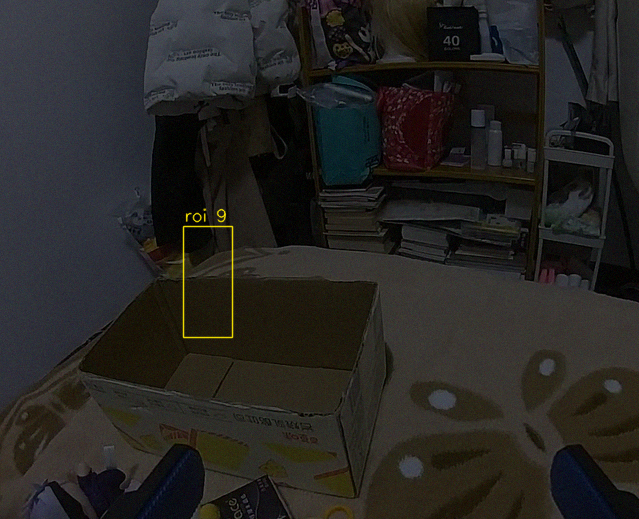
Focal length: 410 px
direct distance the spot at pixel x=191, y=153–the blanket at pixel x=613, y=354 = 1.18 m
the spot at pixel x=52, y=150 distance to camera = 1.07 m
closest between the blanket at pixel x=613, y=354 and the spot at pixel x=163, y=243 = The blanket at pixel x=613, y=354
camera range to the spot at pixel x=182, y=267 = 1.34 m
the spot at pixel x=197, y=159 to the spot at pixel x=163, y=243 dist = 0.29 m
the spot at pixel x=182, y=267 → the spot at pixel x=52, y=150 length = 0.61 m
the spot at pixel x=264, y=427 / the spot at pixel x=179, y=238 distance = 1.12 m
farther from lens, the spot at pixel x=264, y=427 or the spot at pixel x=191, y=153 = The spot at pixel x=191, y=153
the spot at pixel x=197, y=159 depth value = 1.21 m
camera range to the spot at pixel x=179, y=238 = 1.28 m
